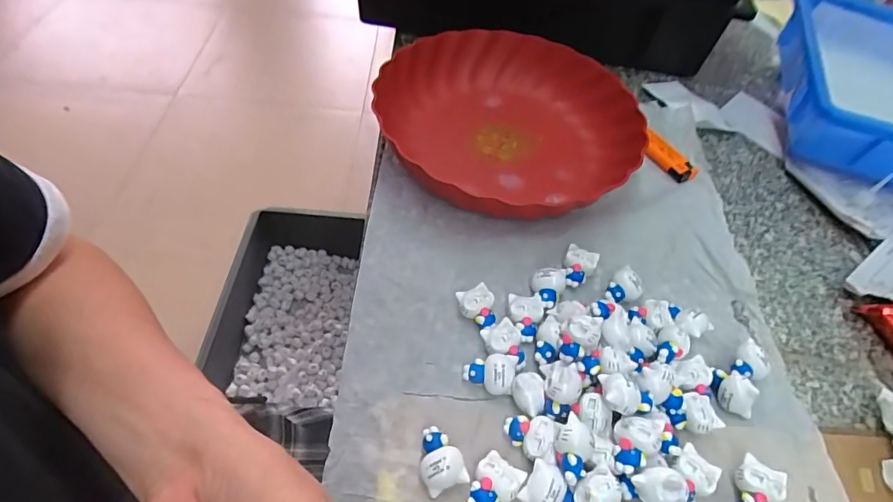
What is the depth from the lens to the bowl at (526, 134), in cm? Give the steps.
Edges: (377, 122), (646, 122)
Physical size parallel to the image plane ≈ 25.5 cm
Size in the image = 646 - 377 = 269 px
Focal length ≈ 500 px
Depth = focal length · physical size / size in the image = 500 · 25.5 / 269 = 47.4 cm
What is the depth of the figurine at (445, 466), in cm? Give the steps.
Edges: (424, 429), (451, 487)
Physical size parallel to the image plane ≈ 3.7 cm
Size in the image = √((451 - 424)² + (487 - 429)²) = 64 px
Depth = focal length · physical size / size in the image = 500 · 3.7 / 64 = 28.9 cm
